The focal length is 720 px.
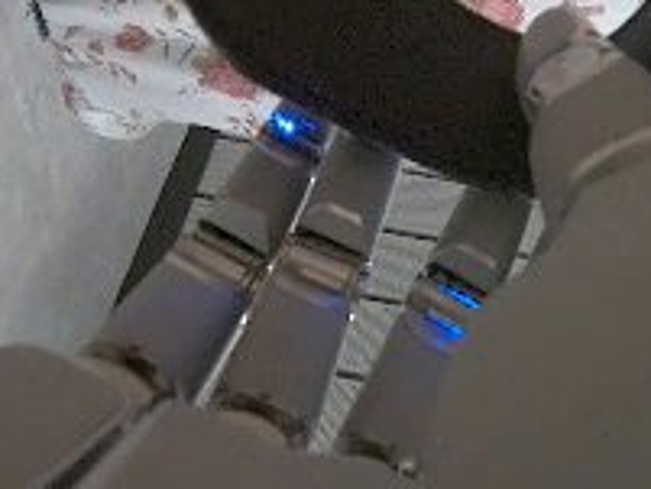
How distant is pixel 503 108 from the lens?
0.146 metres

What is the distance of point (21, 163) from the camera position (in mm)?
1191

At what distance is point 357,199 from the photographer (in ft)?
0.460

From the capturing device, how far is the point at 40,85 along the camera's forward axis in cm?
121.7

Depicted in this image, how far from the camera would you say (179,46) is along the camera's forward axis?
2.964 feet

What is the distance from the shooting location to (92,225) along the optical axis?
1.473 m

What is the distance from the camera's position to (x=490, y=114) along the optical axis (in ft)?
0.475

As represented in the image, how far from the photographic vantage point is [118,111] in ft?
3.290

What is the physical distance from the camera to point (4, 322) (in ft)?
3.924

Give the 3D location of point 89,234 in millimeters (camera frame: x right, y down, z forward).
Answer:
(-450, -12, 1463)
